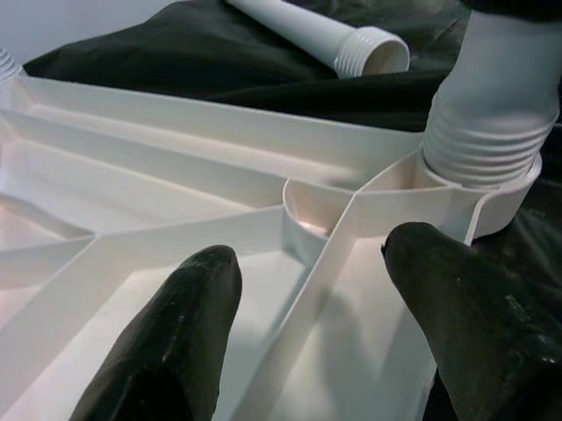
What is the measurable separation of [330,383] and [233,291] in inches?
2.76

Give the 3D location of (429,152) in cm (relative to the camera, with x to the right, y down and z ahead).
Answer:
(6.9, -2.7, 17.0)

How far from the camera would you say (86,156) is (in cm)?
27.1

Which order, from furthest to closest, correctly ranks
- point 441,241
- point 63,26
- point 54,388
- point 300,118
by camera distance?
point 63,26 > point 300,118 > point 54,388 > point 441,241

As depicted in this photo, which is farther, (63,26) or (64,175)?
(63,26)

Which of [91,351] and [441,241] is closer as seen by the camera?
[441,241]

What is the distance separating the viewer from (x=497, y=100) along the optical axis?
135mm

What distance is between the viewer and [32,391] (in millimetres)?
154

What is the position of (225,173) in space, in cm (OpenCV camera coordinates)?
(-3.5, -2.1, 21.3)

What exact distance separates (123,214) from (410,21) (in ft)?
1.055

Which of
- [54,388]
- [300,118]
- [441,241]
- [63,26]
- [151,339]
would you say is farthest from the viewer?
[63,26]

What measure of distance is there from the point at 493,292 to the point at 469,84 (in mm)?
104

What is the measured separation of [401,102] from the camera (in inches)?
9.61

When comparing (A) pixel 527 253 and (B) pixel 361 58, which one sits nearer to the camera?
(A) pixel 527 253

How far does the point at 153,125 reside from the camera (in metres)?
0.281

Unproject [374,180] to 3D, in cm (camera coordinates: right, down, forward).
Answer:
(4.4, -1.4, 17.7)

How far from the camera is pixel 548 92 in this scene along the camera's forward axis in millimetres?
131

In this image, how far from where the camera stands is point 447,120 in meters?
0.153

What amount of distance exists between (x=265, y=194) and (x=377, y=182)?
6.3 centimetres

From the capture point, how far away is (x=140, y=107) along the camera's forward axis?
276 mm

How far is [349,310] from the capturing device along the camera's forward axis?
16.0cm

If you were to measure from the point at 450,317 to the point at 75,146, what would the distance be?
11.23 inches

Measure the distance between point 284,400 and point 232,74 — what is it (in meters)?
0.267
